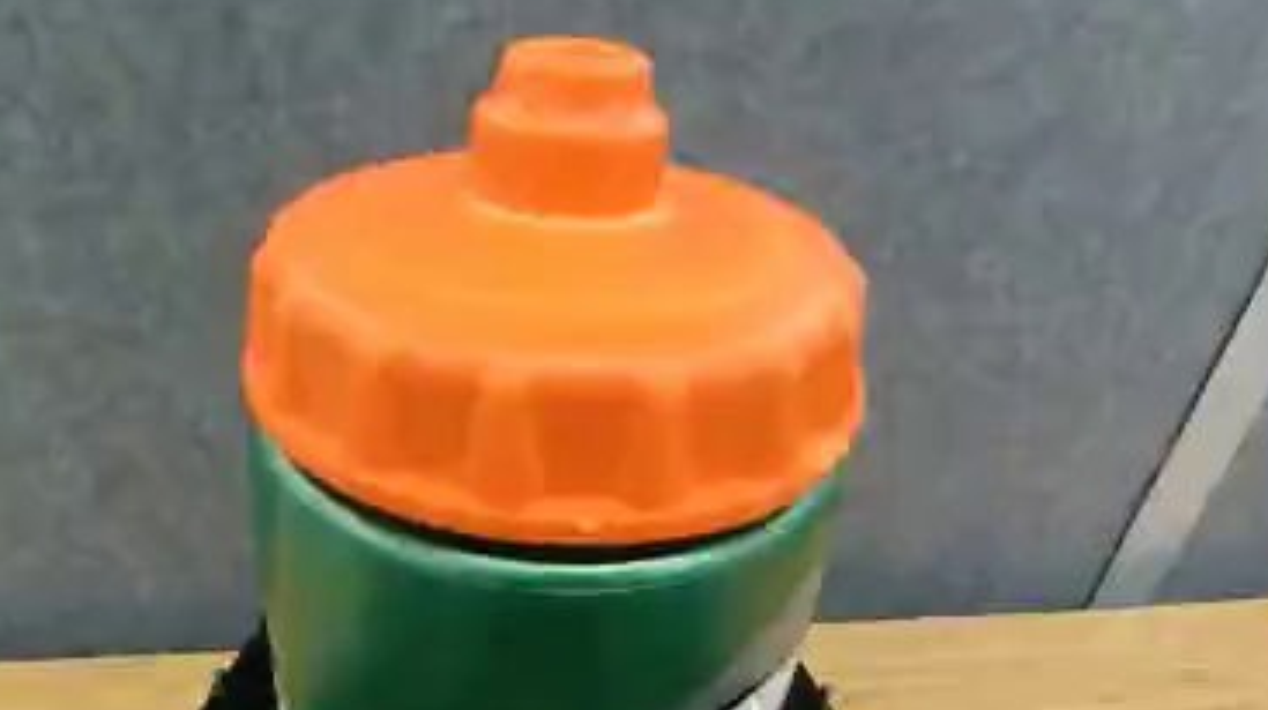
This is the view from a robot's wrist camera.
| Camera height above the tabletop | 30 cm |
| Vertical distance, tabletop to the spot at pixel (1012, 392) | 12 cm |
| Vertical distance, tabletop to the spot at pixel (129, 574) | 3 cm |
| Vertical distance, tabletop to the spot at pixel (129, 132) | 24 cm |
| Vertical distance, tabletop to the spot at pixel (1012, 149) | 24 cm |
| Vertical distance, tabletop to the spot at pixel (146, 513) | 7 cm |
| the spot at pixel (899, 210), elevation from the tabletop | 21 cm |
